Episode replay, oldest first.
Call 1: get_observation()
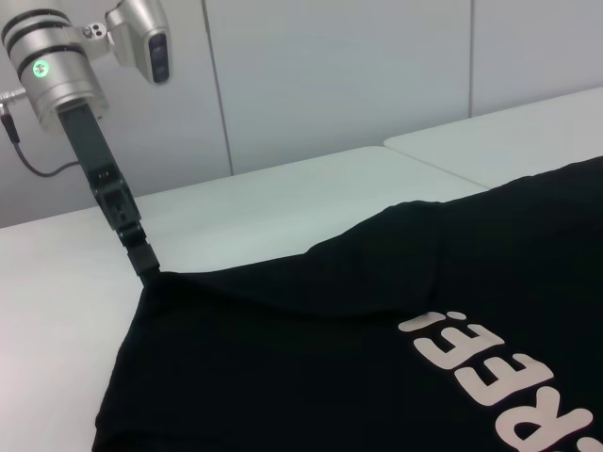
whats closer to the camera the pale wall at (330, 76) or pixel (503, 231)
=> pixel (503, 231)
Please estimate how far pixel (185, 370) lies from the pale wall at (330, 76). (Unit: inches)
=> 22.4
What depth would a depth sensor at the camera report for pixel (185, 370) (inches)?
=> 15.5
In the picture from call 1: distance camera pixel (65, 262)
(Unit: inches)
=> 22.9
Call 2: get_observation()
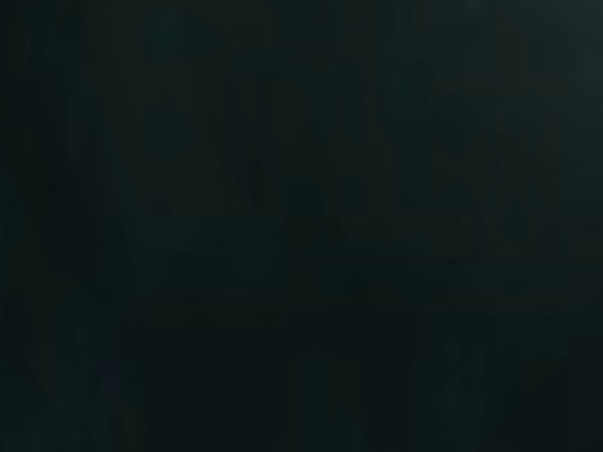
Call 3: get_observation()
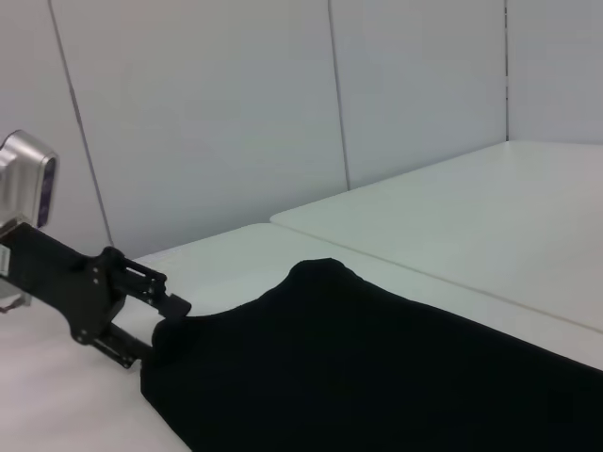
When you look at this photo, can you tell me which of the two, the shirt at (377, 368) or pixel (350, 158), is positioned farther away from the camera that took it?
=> pixel (350, 158)
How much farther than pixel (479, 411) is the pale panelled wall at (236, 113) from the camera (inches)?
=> 19.4
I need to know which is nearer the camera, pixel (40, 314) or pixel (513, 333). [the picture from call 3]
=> pixel (513, 333)
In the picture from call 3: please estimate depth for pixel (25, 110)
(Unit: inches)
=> 28.3
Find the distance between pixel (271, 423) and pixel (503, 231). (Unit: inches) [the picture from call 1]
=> 12.0
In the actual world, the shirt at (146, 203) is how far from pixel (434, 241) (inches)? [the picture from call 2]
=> 2.0
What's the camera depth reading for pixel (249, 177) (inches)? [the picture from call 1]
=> 30.3
